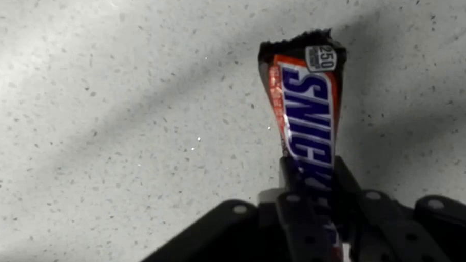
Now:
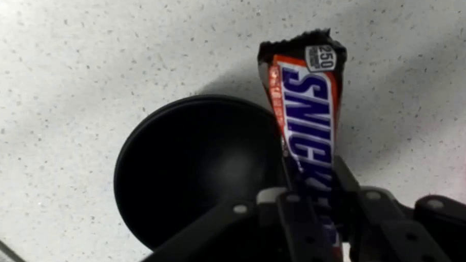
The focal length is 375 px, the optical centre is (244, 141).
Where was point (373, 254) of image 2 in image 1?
on the gripper
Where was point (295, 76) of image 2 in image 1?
moved
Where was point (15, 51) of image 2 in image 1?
out of view
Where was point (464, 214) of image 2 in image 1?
on the gripper
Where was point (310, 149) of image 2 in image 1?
moved
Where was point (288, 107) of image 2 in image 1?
moved
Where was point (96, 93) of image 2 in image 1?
out of view
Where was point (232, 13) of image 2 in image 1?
out of view
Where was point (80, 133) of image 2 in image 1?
out of view
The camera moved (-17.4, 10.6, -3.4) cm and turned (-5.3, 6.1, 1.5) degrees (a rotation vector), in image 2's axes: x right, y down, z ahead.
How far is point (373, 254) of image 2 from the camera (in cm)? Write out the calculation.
Same point in image 1: it moves with the camera, so can't triangulate
Estimated depth ≈ 10.9 cm
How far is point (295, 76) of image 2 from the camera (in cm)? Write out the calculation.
Same point in image 1: it moved, so can't triangulate
Estimated depth ≈ 14.5 cm
